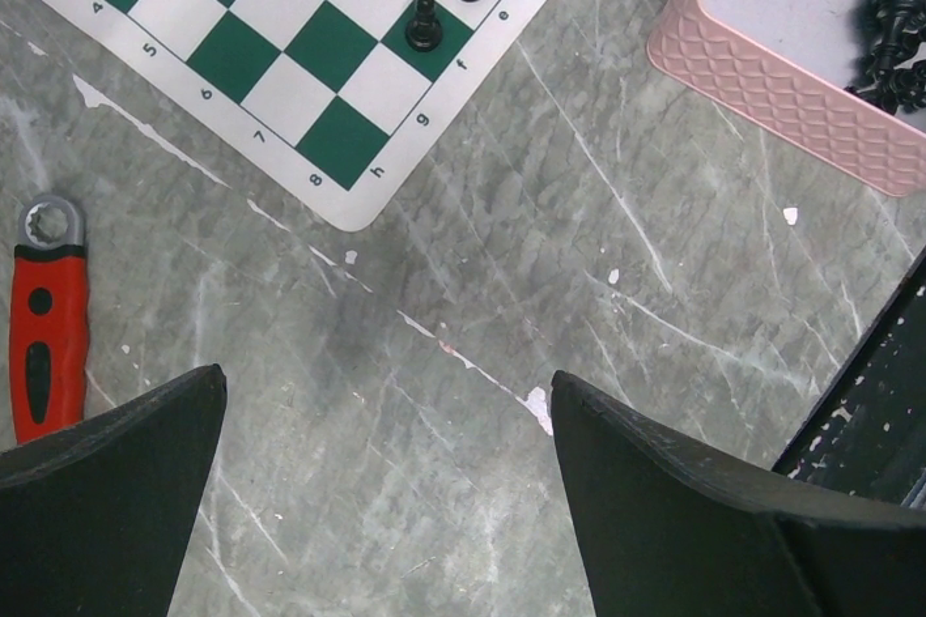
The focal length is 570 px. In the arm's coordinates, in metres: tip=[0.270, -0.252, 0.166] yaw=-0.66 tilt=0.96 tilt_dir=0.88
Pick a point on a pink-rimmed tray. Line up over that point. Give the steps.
Pink-rimmed tray: pixel (785, 98)
Where the gripper would land: (388, 371)
Offset right in the picture ≈ 0.199 m
Offset up in the picture ≈ 0.139 m
Picture right, in the arm's axes = (cos(yaw), sin(yaw)) = (cos(-0.66), sin(-0.66)) = (0.790, -0.613)
Picture up, in the arm's axes = (-sin(yaw), cos(yaw)) = (0.613, 0.790)
Move = offset right × picture right + offset up × picture up = 0.199 × (0.790, -0.613) + 0.139 × (0.613, 0.790) = (0.242, -0.012) m
Target = tip + move = (0.270, -0.252) + (0.242, -0.012) = (0.512, -0.264) m
Length of the move = √(0.242² + (-0.012)²) = 0.242 m
Lined up to begin with (within 0.02 m)? 0.242 ≥ 0.02, so no
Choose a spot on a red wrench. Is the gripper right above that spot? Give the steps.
Red wrench: pixel (49, 320)
Where the gripper would land: (388, 371)
Offset right in the picture ≈ -0.171 m
Offset up in the picture ≈ 0.024 m
Picture right, in the arm's axes = (cos(yaw), sin(yaw)) = (cos(-0.66), sin(-0.66)) = (0.790, -0.613)
Picture up, in the arm's axes = (-sin(yaw), cos(yaw)) = (0.613, 0.790)
Move = offset right × picture right + offset up × picture up = -0.171 × (0.790, -0.613) + 0.024 × (0.613, 0.790) = (-0.120, 0.124) m
Target = tip + move = (0.270, -0.252) + (-0.120, 0.124) = (0.150, -0.128) m
Length of the move = √((-0.120)² + 0.124²) = 0.173 m
Lined up (within 0.02 m)? 0.173 ≥ 0.02, so no
